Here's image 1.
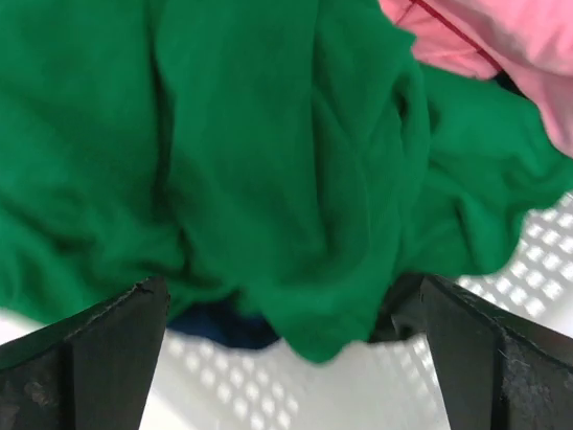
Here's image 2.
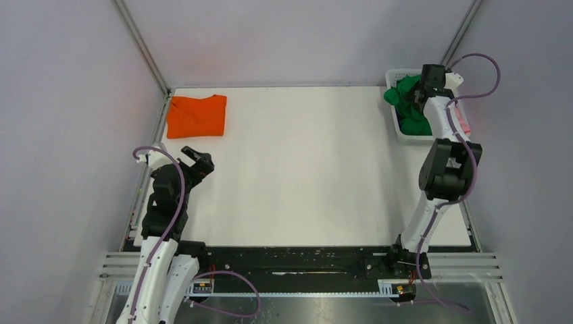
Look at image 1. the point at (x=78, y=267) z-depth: 19 centimeters.
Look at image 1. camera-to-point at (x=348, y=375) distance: 30 centimeters.
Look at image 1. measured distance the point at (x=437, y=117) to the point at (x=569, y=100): 6 centimeters.
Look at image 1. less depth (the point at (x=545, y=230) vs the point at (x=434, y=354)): The point at (x=434, y=354).
